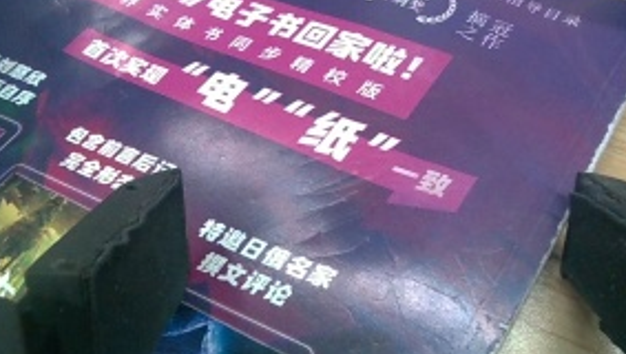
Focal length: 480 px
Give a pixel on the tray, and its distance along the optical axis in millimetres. Tray not found.
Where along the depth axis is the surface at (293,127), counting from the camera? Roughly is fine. 117 mm.
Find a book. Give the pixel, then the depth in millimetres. (330,127), 115 mm
